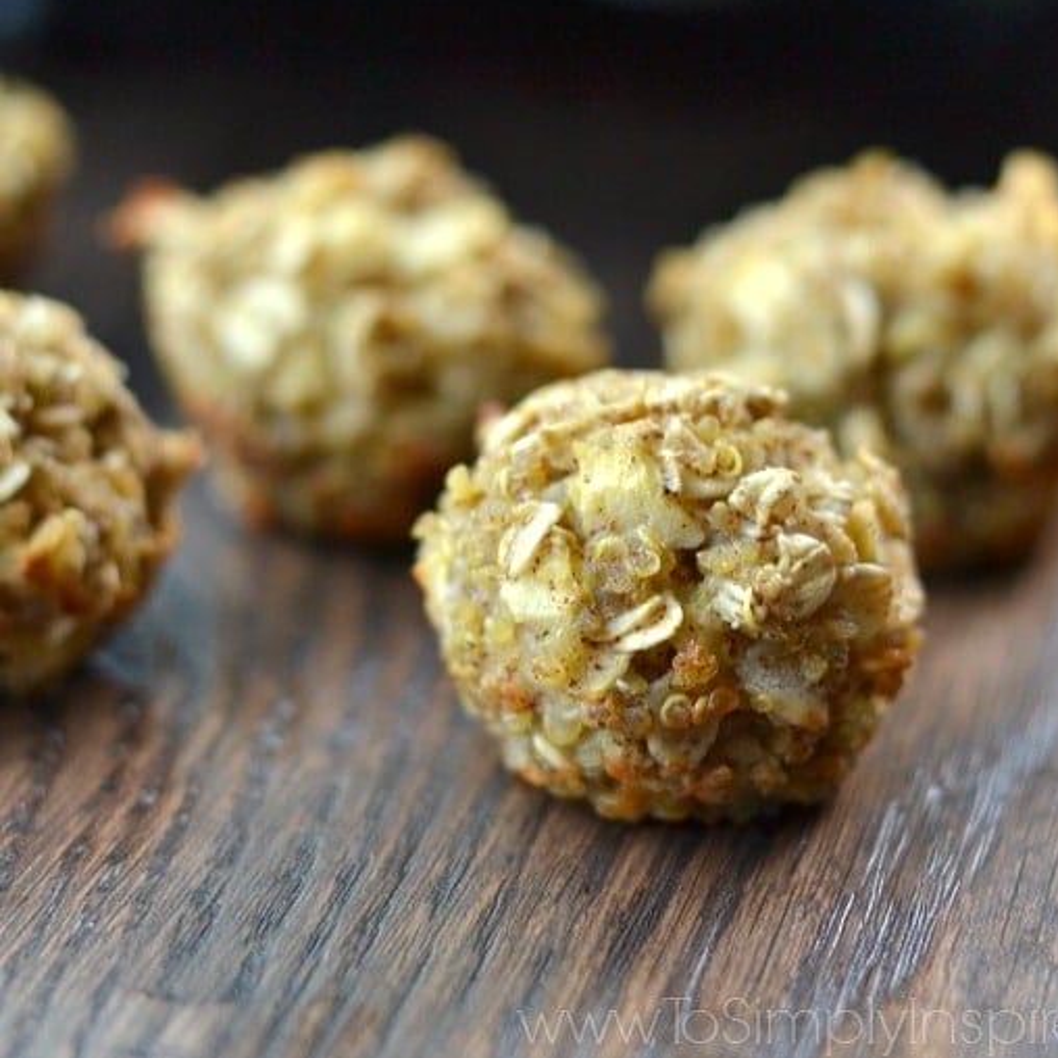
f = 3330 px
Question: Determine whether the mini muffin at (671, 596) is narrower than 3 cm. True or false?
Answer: False.

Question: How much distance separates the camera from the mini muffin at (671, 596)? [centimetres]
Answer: About 29.3 cm.

